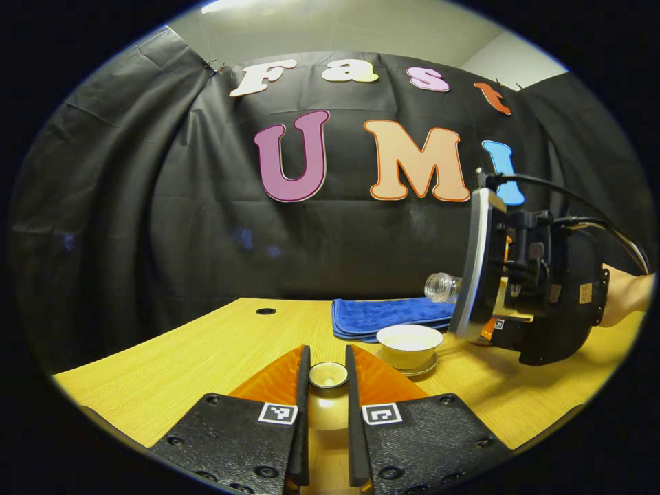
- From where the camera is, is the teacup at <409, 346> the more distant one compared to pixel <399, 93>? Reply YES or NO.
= NO
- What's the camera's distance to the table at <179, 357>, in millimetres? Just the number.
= 220
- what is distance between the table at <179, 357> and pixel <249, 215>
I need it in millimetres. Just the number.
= 518
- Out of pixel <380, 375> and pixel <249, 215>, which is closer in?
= pixel <380, 375>
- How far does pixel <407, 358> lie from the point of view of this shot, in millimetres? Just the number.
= 206
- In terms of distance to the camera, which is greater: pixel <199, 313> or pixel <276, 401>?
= pixel <199, 313>
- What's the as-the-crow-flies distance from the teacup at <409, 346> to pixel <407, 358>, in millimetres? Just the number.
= 17
